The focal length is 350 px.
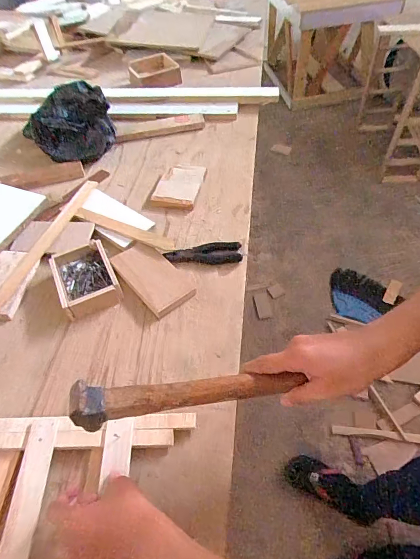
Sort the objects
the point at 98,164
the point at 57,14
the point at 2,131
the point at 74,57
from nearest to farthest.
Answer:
1. the point at 98,164
2. the point at 2,131
3. the point at 74,57
4. the point at 57,14

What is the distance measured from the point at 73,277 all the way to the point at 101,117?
51.0cm

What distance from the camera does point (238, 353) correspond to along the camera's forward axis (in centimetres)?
56.1

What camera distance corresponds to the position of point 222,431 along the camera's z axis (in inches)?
18.94

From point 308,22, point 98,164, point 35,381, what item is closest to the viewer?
point 35,381

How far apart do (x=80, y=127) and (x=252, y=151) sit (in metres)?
0.45

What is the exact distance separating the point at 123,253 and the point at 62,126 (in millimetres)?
464

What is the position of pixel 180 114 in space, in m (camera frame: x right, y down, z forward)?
(-0.083, -0.466, 0.999)

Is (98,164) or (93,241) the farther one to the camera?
(98,164)

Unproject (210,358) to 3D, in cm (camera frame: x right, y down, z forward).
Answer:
(0.1, 12.3, 55.5)

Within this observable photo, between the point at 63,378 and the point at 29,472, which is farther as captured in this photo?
the point at 63,378

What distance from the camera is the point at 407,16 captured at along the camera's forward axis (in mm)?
1954

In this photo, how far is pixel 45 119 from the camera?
2.953 ft

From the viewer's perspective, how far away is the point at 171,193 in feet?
2.54

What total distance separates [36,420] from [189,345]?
0.24m

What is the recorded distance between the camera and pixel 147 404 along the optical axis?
35.0 cm

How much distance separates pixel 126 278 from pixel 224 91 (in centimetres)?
70.3

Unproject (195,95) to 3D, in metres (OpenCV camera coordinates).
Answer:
(-0.042, -0.541, 1.040)

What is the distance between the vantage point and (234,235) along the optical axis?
70.5cm

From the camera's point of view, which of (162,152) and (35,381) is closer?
(35,381)

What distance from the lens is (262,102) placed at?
1.03 metres

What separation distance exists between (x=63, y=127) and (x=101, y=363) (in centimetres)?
66.1

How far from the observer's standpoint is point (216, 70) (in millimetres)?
1185
